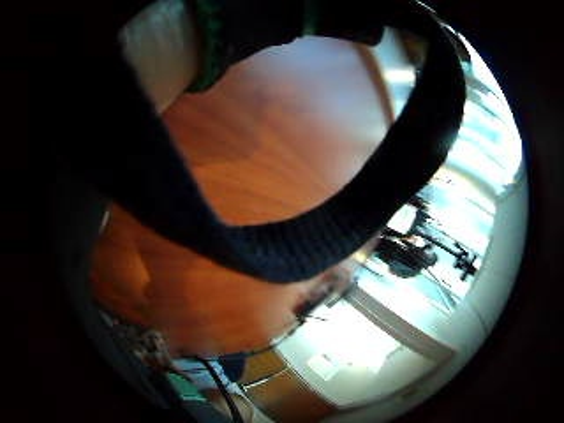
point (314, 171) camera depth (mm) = 87
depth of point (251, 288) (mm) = 89
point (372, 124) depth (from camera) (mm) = 114
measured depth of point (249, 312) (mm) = 100
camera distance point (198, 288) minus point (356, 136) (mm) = -42
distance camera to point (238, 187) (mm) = 60
